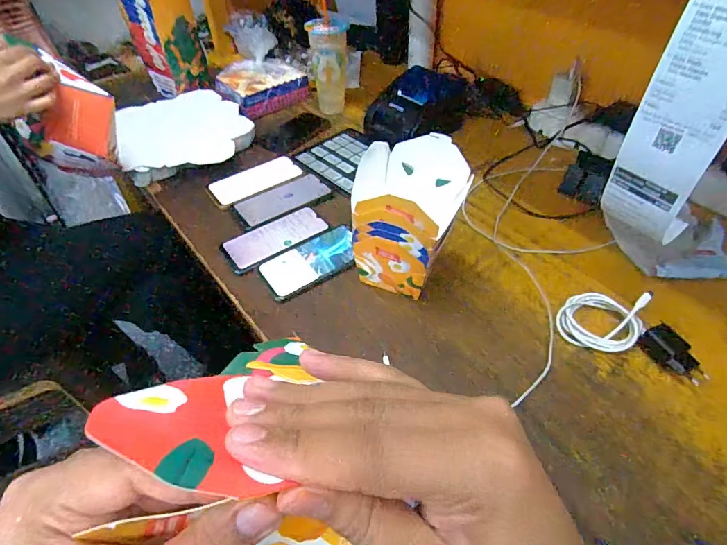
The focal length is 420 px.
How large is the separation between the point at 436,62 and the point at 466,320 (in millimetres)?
710

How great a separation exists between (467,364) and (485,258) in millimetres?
179

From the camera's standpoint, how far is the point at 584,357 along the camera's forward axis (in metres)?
0.527

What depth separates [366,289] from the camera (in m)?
0.602

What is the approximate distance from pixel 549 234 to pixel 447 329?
0.263 m

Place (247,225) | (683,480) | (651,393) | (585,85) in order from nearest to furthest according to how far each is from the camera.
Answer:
(683,480) < (651,393) < (247,225) < (585,85)

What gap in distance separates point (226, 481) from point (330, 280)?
470 mm

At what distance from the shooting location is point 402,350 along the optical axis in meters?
0.543

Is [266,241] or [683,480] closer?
[683,480]

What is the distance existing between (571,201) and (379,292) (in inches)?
15.15

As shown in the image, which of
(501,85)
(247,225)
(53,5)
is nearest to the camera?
(247,225)

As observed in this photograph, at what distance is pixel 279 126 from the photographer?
960 millimetres

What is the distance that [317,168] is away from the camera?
0.802 meters

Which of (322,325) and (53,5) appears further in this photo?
(53,5)

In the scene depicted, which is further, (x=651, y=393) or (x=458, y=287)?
(x=458, y=287)

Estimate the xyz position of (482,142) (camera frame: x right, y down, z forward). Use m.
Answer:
(0.246, -0.269, 0.878)

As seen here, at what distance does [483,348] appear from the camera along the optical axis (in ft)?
1.789

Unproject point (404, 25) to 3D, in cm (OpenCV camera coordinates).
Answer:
(9.9, -59.4, 102.0)

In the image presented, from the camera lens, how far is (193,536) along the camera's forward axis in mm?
155

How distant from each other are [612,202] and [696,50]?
172 millimetres

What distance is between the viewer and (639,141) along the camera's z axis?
0.429m

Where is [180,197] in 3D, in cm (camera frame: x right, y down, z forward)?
(-31.8, -12.9, 73.6)

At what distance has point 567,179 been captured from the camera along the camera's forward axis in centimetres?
73.0
